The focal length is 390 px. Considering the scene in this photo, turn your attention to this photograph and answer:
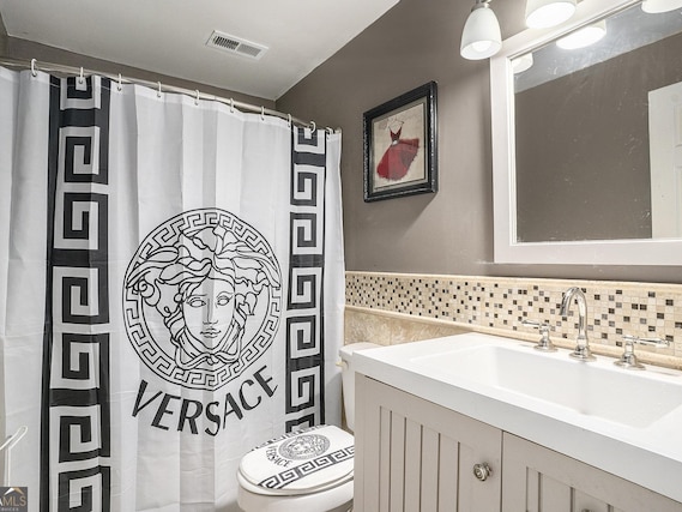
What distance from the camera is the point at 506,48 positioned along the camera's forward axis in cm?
130

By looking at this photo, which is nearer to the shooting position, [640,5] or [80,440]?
[640,5]

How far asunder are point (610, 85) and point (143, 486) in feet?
6.95

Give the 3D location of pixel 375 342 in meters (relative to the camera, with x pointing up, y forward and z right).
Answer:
(-0.42, 1.86, 0.17)

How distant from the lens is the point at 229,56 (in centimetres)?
220

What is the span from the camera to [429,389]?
842mm

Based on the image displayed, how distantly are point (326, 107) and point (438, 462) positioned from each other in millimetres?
1945

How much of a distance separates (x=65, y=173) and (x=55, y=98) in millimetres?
274

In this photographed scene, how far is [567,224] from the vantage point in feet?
3.87

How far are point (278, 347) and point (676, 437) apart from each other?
148 centimetres

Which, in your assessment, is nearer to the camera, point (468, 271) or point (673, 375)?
point (673, 375)

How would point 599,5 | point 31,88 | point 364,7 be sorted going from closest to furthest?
point 599,5 → point 31,88 → point 364,7

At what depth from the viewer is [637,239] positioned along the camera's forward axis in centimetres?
103

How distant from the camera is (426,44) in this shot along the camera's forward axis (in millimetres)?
1628

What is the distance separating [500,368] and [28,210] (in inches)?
65.4

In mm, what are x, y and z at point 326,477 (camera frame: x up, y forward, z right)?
(-731, 1269, -48)

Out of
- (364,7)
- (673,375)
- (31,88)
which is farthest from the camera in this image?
(364,7)

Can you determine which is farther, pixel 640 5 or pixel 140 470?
pixel 140 470

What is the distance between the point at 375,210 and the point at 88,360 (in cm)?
136

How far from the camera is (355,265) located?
2.04m

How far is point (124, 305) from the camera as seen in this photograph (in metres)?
1.48

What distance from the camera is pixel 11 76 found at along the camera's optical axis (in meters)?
1.32

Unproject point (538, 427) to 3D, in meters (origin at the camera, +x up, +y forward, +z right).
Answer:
(-0.29, 0.66, 0.34)
